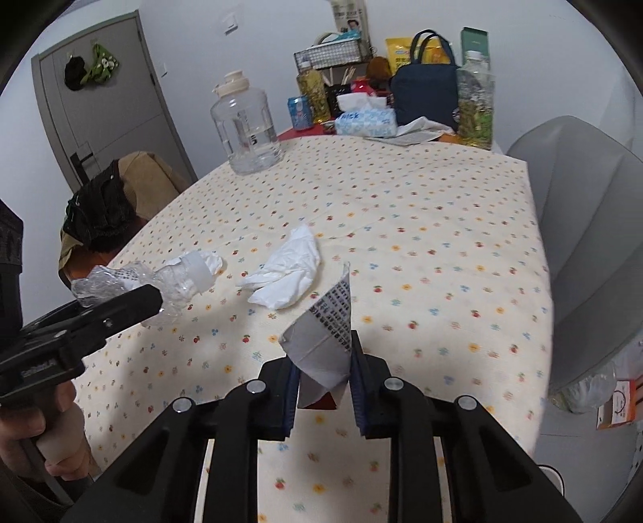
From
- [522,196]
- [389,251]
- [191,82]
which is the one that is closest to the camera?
[389,251]

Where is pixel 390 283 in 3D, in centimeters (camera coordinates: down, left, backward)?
(0.7, -6.1, -21.5)

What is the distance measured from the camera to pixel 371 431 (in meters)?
0.063

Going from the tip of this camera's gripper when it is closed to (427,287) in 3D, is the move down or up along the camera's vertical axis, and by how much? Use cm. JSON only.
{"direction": "up", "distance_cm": 2.6}

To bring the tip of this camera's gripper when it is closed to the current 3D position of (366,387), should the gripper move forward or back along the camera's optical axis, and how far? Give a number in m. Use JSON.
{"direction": "back", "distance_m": 0.052}

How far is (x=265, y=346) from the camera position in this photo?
0.196m

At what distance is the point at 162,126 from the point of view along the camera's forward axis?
1249 millimetres

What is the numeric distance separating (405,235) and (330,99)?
71.3 cm

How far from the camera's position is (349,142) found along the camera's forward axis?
0.477 metres

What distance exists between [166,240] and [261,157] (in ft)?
0.814

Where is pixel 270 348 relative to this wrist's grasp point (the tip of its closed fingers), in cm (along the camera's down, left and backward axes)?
(2.3, 4.3, -6.5)

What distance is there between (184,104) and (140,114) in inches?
13.18

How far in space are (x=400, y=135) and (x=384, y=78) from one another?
396mm

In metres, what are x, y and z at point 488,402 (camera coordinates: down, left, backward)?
(0.088, -0.117, -0.126)

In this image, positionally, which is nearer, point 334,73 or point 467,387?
point 467,387

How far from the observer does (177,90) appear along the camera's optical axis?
3.490ft

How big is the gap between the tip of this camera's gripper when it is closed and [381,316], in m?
0.081

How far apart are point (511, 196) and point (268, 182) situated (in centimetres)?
40.8

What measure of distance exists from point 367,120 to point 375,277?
1.406 ft

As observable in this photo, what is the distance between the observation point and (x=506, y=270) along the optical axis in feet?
0.642

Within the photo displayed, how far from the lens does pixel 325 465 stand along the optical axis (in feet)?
0.408

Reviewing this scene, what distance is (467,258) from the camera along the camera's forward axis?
216 mm

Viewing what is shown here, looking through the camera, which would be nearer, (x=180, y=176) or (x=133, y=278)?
(x=133, y=278)

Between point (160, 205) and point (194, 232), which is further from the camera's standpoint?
point (160, 205)

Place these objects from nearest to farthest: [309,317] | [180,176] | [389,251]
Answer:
[309,317] < [389,251] < [180,176]

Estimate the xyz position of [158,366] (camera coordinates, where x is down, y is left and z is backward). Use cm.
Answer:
(9.0, 16.4, -19.6)

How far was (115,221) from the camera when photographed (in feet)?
1.712
